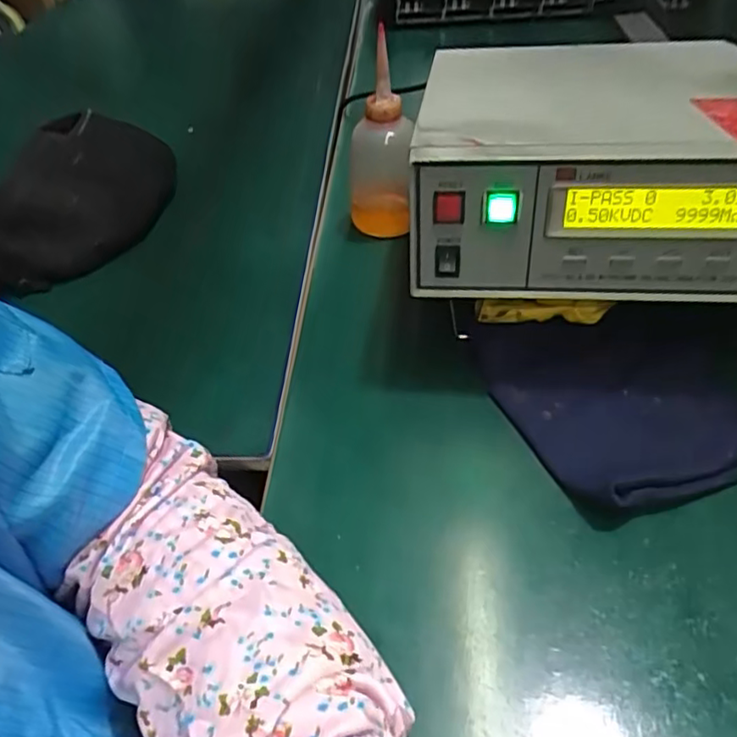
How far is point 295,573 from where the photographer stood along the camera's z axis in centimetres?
28.9

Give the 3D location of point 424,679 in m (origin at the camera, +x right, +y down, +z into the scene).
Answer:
(0.027, 0.150, 0.305)

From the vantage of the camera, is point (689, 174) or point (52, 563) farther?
point (689, 174)

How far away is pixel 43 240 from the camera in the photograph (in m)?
0.580

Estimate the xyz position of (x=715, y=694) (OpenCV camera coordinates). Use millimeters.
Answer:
(159, 149, 289)

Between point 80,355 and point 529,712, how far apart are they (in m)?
0.273

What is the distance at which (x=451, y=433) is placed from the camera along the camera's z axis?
0.404 metres

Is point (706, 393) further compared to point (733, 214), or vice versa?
point (706, 393)

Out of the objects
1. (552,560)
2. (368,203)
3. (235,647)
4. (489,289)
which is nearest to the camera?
(235,647)

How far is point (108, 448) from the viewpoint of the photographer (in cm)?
29.6

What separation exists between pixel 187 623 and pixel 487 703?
143 millimetres

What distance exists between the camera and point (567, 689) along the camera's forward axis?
296mm

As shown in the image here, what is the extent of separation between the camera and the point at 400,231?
1.938ft

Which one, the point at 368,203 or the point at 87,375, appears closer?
the point at 87,375

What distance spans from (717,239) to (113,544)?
1.189 feet

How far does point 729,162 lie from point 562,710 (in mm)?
290

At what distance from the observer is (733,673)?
0.964ft

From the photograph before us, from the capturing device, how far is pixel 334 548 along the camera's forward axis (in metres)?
0.356

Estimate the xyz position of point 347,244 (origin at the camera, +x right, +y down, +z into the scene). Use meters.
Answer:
(-0.020, -0.120, 0.609)

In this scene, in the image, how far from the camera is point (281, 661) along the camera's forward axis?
247mm

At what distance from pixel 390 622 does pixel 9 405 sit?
207 mm

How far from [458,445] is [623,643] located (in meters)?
0.140

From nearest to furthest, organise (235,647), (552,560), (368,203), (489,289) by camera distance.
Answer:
(235,647)
(552,560)
(489,289)
(368,203)
